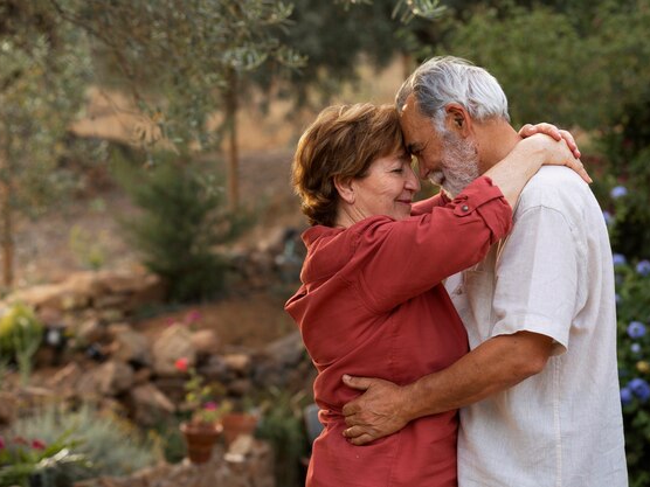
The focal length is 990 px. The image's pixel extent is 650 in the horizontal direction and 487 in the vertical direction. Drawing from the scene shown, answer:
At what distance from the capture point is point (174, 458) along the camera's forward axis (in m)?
6.98

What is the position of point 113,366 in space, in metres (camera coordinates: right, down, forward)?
(-1.64, 0.96, 7.72)

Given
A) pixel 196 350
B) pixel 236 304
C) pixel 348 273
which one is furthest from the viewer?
pixel 236 304

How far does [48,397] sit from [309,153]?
16.0ft

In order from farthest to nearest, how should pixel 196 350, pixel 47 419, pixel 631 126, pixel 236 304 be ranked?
pixel 236 304 > pixel 196 350 > pixel 631 126 > pixel 47 419

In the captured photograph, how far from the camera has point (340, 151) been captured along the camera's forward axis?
2.46 m

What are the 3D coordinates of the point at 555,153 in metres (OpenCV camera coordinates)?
(0.57, -0.22, 2.44)

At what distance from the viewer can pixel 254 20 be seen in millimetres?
3718

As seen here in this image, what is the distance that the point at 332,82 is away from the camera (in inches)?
449

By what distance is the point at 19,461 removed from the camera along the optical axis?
5.20m

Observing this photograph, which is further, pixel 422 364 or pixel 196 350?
pixel 196 350

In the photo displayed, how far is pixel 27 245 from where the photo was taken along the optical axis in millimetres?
10934

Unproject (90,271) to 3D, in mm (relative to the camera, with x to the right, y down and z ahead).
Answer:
(-2868, 343, 12135)

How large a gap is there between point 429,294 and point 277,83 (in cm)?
1023

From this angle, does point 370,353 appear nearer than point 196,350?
Yes

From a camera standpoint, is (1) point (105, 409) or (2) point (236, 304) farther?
(2) point (236, 304)

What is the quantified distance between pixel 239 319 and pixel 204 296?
716 mm

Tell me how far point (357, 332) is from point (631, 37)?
16.0ft

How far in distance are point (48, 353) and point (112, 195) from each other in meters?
9.24

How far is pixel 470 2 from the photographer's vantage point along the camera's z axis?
34.5 ft

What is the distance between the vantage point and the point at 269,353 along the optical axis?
8.61 meters

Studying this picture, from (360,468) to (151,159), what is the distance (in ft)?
6.02

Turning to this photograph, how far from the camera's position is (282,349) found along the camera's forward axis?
28.1ft
